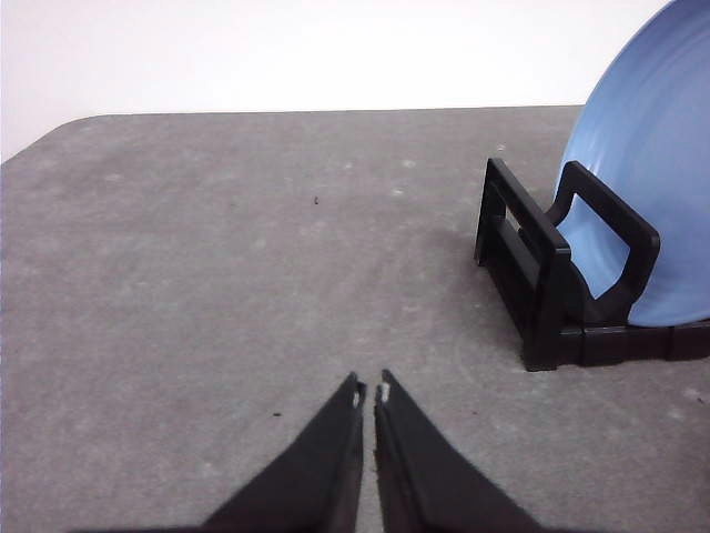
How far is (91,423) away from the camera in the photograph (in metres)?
0.257

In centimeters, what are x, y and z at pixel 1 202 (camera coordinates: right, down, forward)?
(-34.7, -5.9, 47.7)

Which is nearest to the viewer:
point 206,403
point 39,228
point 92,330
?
point 206,403

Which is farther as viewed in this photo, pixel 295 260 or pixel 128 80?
pixel 128 80

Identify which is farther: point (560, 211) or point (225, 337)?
point (560, 211)

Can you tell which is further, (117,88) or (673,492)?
(117,88)

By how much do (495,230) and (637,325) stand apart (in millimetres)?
105

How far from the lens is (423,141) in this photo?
1.954 feet

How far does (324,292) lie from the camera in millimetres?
348

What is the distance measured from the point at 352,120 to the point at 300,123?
69mm

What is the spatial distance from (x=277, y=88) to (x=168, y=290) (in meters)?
0.426

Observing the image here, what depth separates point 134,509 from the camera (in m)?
0.218

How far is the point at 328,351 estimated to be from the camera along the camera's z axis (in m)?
0.298

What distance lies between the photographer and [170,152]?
57.9cm

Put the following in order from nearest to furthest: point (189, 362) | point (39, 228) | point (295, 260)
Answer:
point (189, 362)
point (295, 260)
point (39, 228)

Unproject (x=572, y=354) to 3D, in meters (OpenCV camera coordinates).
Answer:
(0.114, 0.050, 0.283)

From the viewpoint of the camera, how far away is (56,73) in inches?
26.68

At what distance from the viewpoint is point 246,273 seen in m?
0.368

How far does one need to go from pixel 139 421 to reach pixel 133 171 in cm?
35.5

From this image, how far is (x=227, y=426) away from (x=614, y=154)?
0.305 meters

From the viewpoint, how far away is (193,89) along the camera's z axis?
0.691 meters

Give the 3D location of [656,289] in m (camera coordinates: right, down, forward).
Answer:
(0.163, 0.014, 0.288)

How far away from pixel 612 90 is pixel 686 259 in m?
0.139
